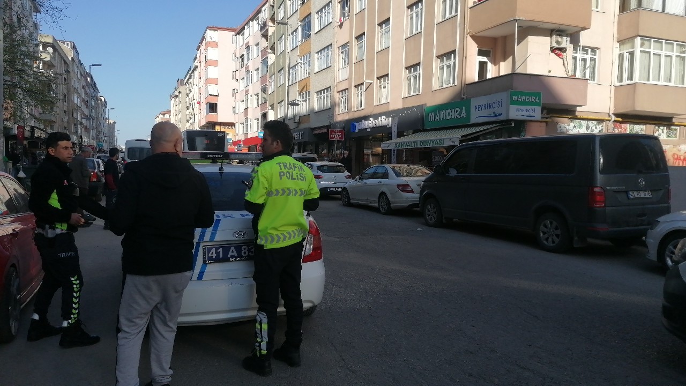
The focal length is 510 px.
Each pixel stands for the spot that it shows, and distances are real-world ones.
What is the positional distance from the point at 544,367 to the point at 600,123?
18213 millimetres

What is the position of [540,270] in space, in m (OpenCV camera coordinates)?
(2.87, 1.13, 7.35)

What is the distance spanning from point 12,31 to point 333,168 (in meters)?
13.9

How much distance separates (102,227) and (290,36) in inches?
1358

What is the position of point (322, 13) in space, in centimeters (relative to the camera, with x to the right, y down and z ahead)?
(-147, -1277, 3600)

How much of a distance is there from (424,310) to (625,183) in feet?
16.2

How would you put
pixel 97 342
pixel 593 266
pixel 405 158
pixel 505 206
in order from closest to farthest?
pixel 97 342
pixel 593 266
pixel 505 206
pixel 405 158

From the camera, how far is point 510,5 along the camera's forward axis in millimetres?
17125

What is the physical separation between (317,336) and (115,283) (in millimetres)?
3304

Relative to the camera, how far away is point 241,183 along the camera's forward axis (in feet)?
16.3

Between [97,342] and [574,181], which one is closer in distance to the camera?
[97,342]

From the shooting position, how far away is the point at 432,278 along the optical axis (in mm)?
6746

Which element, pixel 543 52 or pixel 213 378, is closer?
pixel 213 378

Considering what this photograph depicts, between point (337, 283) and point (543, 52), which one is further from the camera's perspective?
point (543, 52)

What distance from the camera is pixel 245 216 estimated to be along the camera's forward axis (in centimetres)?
412

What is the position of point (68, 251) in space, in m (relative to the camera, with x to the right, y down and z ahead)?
(-2.29, 0.48, 4.21)

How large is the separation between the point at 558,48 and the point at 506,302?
613 inches

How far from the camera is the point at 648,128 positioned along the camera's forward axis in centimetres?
2038

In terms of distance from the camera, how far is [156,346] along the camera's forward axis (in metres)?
3.29

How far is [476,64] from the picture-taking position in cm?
1980

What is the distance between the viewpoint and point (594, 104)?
19562mm

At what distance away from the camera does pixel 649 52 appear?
1923 cm

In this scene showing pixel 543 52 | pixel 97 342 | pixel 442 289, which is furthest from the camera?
pixel 543 52
